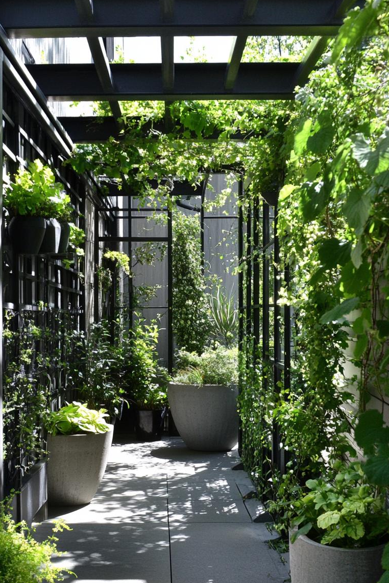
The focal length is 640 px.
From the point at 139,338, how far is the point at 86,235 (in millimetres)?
1802

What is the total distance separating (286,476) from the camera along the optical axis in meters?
3.12

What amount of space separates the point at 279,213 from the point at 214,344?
4782 mm

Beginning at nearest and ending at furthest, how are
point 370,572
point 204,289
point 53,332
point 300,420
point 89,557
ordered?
point 370,572, point 300,420, point 89,557, point 53,332, point 204,289

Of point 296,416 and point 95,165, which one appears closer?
point 296,416

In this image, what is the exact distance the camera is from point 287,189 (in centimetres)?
236

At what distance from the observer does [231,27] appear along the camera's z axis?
306 centimetres

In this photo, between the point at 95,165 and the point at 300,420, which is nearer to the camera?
the point at 300,420

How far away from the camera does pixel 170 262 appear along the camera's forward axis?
25.3 ft

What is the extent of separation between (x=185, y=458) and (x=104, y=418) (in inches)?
34.7

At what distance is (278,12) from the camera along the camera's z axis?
3.06 metres

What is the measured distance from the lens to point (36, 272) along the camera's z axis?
13.3 ft

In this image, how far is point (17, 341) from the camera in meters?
3.43

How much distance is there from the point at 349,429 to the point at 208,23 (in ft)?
6.49

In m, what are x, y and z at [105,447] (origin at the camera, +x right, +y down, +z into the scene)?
(-0.63, 1.11, 4.54)

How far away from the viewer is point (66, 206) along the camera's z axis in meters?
4.01

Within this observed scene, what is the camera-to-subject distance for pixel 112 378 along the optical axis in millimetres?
6275

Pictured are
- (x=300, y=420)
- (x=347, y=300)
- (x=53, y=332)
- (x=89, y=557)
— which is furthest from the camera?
(x=53, y=332)

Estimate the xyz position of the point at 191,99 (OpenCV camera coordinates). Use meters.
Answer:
(-0.02, -1.18, 3.98)

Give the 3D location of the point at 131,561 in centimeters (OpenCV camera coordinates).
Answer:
(-35, 149, 354)

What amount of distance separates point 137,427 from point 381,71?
575cm

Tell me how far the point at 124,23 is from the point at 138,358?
15.0ft
